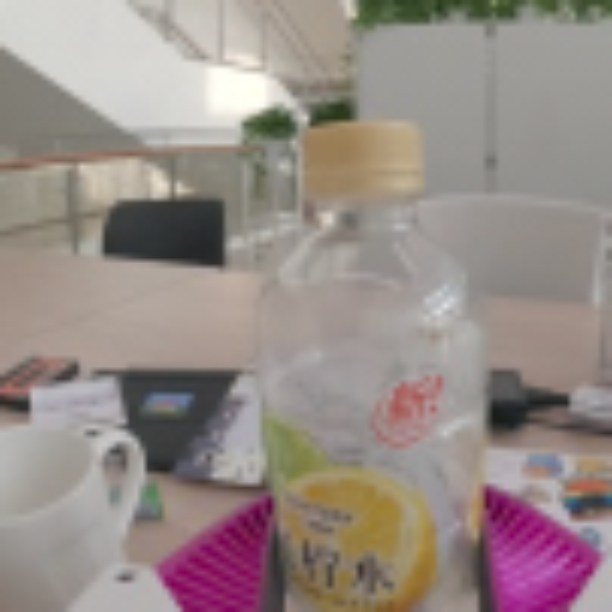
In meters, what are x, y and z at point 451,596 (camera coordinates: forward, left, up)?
(0.116, -0.034, -0.075)

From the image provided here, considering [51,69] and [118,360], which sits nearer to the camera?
[118,360]

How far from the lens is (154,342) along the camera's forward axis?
27.15 inches

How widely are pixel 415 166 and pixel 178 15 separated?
5.67 metres

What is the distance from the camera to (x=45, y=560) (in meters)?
0.19

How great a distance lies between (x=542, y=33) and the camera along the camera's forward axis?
237.6 centimetres

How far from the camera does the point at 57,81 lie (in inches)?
130.13

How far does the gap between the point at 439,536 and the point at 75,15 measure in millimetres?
4345

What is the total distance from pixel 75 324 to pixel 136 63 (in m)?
4.00

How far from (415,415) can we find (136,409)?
435mm

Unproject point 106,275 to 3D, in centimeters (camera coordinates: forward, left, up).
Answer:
(110.5, 44.1, 6.2)

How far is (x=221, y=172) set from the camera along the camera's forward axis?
216.85 inches

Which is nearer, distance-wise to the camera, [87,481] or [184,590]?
[184,590]

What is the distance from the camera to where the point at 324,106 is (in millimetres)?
3340

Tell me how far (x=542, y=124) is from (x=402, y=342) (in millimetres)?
2874

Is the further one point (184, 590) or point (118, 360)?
point (118, 360)

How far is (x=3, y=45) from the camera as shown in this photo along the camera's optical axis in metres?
2.81

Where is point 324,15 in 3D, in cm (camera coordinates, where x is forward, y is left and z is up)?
(650.4, -14.7, 397.1)

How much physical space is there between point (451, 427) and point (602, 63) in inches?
116.37

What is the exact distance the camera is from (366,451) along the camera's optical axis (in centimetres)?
10.4

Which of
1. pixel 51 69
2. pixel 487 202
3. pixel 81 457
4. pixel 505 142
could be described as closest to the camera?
pixel 81 457

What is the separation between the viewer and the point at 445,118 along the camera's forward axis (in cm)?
273.5

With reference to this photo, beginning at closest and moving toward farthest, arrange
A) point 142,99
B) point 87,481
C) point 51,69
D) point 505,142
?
1. point 87,481
2. point 505,142
3. point 51,69
4. point 142,99
